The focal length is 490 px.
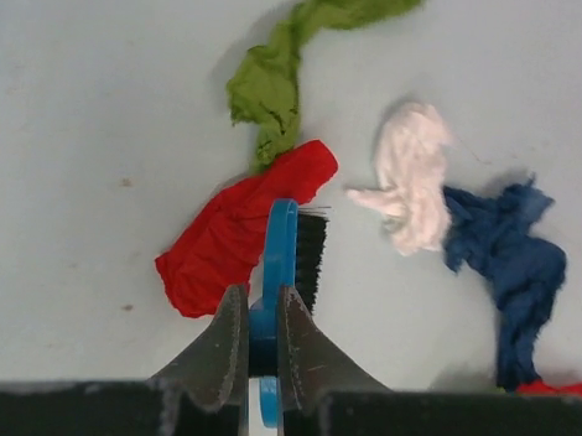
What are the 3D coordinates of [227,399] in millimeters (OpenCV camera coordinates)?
(-9, 25, 65)

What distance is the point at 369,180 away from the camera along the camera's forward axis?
0.27m

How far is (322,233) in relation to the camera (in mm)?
255

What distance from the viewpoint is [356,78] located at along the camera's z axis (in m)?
0.27

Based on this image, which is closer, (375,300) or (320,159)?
(320,159)

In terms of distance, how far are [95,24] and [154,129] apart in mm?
55

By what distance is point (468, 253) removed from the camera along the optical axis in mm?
285

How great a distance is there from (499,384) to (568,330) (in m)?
0.07

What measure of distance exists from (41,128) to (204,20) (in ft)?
0.31

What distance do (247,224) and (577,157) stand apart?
0.23 meters

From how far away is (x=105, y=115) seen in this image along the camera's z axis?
0.749 ft

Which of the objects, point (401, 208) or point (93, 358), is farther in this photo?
point (401, 208)

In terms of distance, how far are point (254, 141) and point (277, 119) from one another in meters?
0.02

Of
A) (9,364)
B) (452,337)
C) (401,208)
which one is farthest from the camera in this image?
(452,337)

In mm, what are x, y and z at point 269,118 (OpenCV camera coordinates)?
(-11, -49, 243)

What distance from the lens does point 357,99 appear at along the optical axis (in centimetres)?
26.9

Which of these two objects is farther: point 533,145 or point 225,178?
point 533,145

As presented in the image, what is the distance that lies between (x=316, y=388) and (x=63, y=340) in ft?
0.63

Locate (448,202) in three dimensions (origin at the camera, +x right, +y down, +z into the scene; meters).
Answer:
(0.089, -0.008, 0.277)

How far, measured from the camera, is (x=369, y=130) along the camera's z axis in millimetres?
273

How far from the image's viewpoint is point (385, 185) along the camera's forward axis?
27.5cm

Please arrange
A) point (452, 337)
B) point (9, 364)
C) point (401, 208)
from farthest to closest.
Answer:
point (452, 337) > point (401, 208) > point (9, 364)

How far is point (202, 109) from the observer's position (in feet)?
0.80
